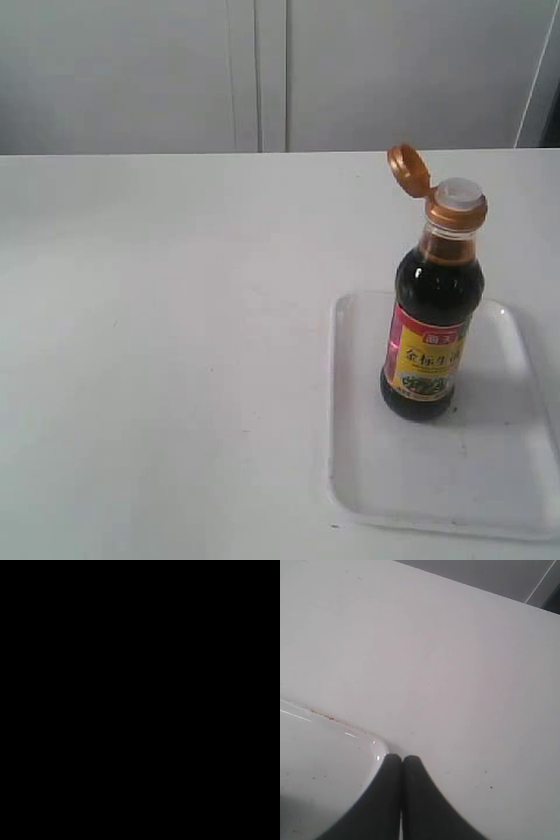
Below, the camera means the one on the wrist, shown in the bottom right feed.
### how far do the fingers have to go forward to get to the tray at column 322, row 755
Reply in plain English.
The gripper's remaining advance to be level with the tray at column 322, row 755 is 21.5 cm.

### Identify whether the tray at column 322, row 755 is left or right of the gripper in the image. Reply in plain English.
Relative to my fingers, the tray at column 322, row 755 is on my left.

